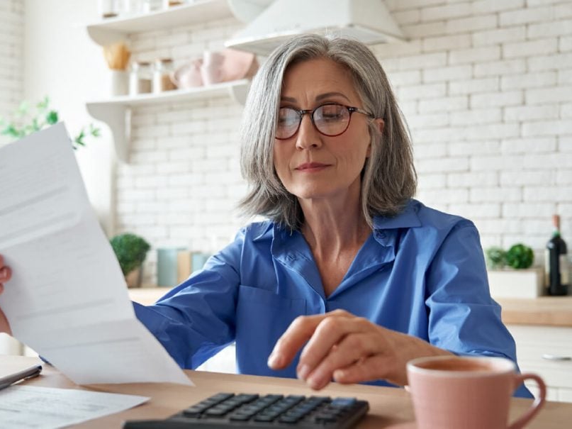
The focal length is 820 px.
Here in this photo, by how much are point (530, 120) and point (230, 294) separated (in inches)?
88.2

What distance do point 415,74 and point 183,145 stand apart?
144 centimetres

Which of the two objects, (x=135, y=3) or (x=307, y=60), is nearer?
(x=307, y=60)

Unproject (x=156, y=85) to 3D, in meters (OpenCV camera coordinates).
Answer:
(-0.72, -0.71, 4.53)

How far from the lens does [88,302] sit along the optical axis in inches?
44.8

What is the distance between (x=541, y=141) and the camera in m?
3.63

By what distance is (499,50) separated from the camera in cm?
372

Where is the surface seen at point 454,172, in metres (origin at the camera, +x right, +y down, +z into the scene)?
(0.79, -0.20, 3.84)

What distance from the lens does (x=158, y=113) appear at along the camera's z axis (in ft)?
15.7

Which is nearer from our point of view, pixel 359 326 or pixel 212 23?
pixel 359 326

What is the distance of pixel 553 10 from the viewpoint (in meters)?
3.60

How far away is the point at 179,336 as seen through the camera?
173 centimetres

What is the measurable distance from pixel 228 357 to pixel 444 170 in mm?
1328

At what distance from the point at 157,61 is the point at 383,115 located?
2.80 m

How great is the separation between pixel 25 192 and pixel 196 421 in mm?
427

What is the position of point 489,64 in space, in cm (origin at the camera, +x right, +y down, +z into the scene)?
(92, -68, 374)

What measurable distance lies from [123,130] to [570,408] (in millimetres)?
4011

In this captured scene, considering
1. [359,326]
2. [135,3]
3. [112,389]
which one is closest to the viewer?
[359,326]

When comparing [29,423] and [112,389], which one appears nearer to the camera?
[29,423]

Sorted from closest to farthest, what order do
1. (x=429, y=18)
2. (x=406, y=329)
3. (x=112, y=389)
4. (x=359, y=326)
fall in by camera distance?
(x=359, y=326) < (x=112, y=389) < (x=406, y=329) < (x=429, y=18)

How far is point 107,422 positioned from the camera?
1.06 meters

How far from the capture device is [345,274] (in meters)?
1.86

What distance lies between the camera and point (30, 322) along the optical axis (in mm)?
1279
